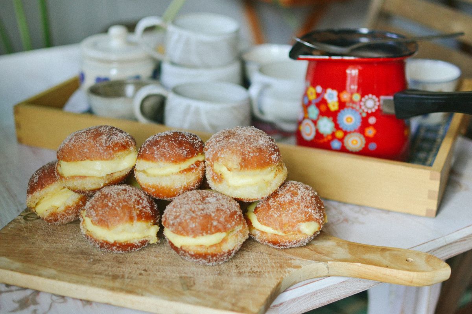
Q1. How far is the white ceramic mug at x=200, y=105 from where the picture was taken? In m, please.
A1. 0.651

Q2. how far away is the metal spoon at x=368, y=42 from the camera in this shot
In m, please.
A2. 0.634

Q3. How distant is the metal spoon at x=368, y=42 from the red enamel pot at x=353, y=95? In m, please.
A3. 0.055

Q4. What's the z-distance of the sugar-coated donut at x=205, y=226 from the camera? In m, please.
A4. 0.512

Q5. What distance is there between the white ceramic mug at x=200, y=105 and the sugar-coated donut at x=205, y=226? In m, please.
A5. 0.173

Q6. Please report the distance between the lens and the spot at x=436, y=65. In m, please.
A6. 0.795

Q7. Find the depth of the red enamel pot at x=353, y=95. In m, please.
A7. 0.622

